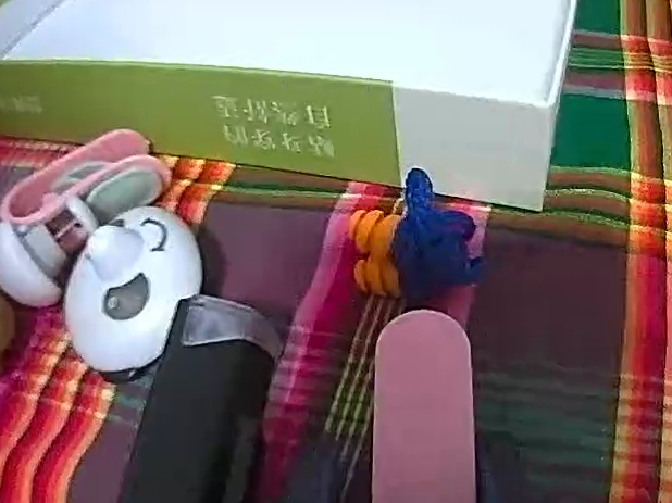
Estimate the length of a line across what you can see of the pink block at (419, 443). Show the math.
Real span ≈ 1.6 cm
Edges: (373, 443), (473, 443)
Span in pixels = 473 - 373 = 100 px
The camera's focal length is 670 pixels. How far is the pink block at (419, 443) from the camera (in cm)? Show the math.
Depth = focal length × real span / span in pixels = 670 × 1.6 / 100 = 10.7 cm
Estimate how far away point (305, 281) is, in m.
0.162
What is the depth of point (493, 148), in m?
0.157
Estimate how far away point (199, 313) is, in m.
0.126
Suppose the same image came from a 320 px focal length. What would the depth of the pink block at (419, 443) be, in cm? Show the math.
Depth = focal length × real span / span in pixels = 320 × 1.6 / 100 = 5.1 cm
